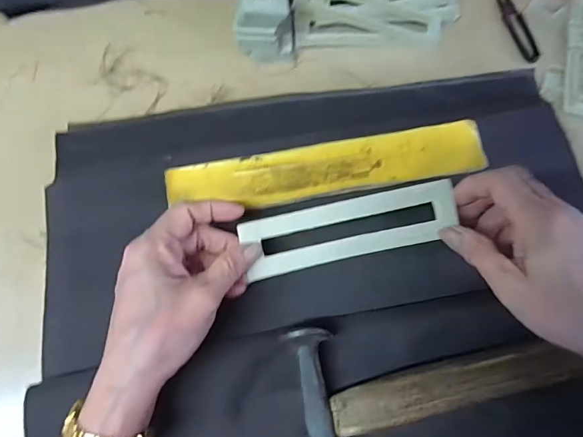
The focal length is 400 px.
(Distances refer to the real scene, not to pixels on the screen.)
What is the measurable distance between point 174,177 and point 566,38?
1.424 ft

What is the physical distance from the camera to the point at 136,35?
1.371 feet

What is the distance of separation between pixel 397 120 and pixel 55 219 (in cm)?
31.2

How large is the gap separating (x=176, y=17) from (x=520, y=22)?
0.382 meters

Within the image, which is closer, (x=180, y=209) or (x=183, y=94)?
(x=180, y=209)

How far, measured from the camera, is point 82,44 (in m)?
0.417

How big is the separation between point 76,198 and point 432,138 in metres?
0.310

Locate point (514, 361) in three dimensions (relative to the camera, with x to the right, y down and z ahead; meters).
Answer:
(0.154, 0.098, 0.273)

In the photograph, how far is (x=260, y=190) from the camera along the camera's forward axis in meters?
0.336

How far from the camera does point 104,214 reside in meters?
0.343

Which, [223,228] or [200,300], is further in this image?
[223,228]

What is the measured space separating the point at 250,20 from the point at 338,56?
10.0 centimetres

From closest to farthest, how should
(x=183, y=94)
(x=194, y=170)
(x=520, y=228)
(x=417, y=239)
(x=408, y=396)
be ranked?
(x=520, y=228) < (x=408, y=396) < (x=417, y=239) < (x=194, y=170) < (x=183, y=94)

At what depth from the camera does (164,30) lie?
41.9cm

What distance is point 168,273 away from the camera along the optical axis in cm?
25.7

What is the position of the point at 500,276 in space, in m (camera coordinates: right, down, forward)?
(0.131, 0.036, 0.245)

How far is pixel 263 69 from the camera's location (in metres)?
0.406

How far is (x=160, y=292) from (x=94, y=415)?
71mm

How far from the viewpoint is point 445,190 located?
28.3cm

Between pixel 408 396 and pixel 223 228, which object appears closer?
pixel 408 396

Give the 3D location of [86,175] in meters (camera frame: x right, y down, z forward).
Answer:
(-0.178, -0.039, 0.354)

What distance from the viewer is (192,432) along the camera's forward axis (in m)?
0.282

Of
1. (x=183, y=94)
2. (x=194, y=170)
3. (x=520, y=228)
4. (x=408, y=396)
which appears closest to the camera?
(x=520, y=228)
